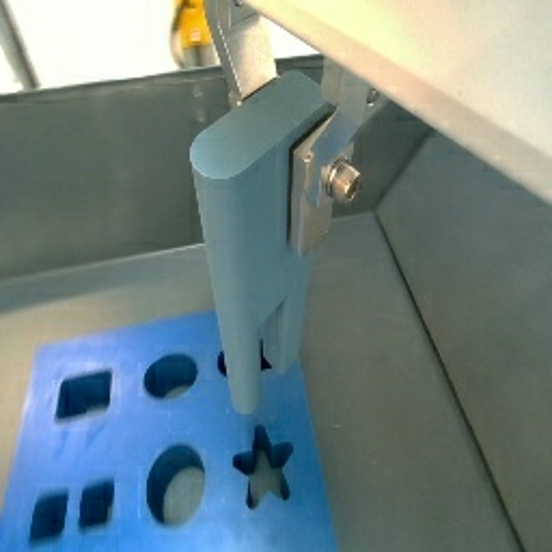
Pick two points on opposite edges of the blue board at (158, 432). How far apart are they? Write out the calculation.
Physical size ≈ 22.7 cm
Edges: (22, 432), (311, 432)
Size in pixels = 311 - 22 = 289 px
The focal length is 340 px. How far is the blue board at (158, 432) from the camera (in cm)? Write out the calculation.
Depth = focal length × physical size / size in pixels = 340 × 22.7 / 289 = 26.7 cm
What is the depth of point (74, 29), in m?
0.35
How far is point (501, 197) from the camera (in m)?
0.33
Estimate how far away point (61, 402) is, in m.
0.28
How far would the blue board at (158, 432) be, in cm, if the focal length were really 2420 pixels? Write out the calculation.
Depth = focal length × physical size / size in pixels = 2420 × 22.7 / 289 = 190.1 cm
